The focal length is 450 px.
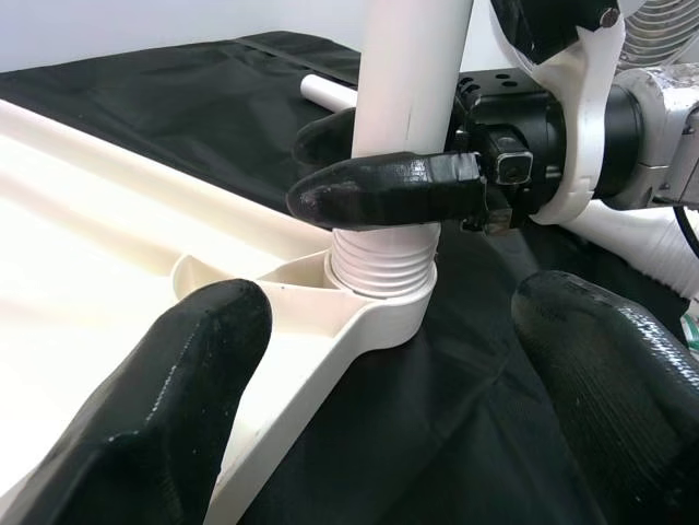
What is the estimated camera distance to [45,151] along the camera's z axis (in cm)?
28.5

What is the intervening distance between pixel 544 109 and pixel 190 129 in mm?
290

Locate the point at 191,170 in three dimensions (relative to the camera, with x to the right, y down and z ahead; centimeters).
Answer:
(-11.6, -6.5, 31.1)

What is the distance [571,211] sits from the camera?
0.171m

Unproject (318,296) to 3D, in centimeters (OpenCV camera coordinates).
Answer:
(-1.6, 1.6, 19.5)

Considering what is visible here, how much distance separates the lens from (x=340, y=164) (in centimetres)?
15.6

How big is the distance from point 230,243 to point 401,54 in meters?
0.146

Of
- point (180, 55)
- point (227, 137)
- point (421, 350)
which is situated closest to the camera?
point (421, 350)

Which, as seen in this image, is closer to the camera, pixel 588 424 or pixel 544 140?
pixel 588 424

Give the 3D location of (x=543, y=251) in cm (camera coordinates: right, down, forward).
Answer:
(12.4, -0.7, 29.2)

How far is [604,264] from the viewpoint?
28.7 cm

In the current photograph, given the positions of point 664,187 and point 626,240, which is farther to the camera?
point 626,240

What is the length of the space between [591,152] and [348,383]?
137 millimetres

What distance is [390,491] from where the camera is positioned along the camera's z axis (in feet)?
0.552

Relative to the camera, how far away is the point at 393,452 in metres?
0.180

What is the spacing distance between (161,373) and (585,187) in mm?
156

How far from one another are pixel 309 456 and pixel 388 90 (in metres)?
0.141

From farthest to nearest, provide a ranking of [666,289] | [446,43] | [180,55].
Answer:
[180,55]
[666,289]
[446,43]

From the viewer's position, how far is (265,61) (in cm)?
51.0

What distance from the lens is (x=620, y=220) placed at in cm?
27.9

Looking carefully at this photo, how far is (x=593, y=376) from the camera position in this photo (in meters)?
0.071

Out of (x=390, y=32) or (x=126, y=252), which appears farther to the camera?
(x=126, y=252)

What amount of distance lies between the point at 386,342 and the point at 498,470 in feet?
0.234
